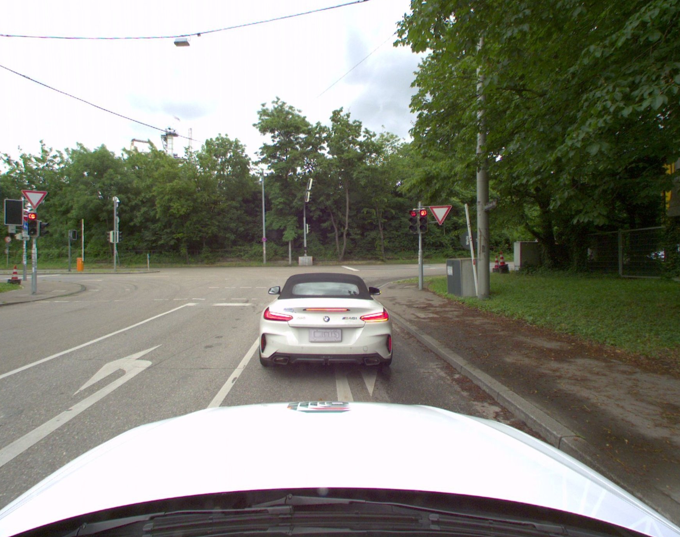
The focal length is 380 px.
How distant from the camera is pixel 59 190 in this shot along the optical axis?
42.5 metres

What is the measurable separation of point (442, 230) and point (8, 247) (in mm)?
48497

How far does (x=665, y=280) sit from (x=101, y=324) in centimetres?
1691

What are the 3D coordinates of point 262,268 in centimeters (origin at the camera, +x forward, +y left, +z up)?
(3525, 751, 0)

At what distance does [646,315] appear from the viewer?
7584 millimetres

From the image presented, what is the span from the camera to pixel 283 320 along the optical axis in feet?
15.6

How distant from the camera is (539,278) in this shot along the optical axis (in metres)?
15.9

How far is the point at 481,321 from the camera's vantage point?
848cm

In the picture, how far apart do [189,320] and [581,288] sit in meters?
11.2

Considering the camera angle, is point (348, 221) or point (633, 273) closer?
point (633, 273)

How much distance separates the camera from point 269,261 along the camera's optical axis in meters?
40.2

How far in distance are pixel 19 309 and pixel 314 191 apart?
30786 mm

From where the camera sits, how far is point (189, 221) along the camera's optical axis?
37245 millimetres

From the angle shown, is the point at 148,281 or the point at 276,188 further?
the point at 276,188

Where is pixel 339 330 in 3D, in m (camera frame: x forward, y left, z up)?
(4.74, 0.03, -0.76)

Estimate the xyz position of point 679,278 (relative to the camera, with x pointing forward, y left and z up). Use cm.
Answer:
(1313, -1096, -31)

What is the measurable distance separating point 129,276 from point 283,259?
17273 millimetres

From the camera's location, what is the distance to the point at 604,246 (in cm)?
2078

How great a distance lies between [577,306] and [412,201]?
116 feet

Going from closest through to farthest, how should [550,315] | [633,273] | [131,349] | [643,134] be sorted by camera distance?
[643,134] < [131,349] < [550,315] < [633,273]

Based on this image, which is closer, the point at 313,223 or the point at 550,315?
the point at 550,315

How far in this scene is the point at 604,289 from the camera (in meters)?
11.4

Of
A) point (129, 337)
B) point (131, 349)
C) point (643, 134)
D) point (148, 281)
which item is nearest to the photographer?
point (643, 134)
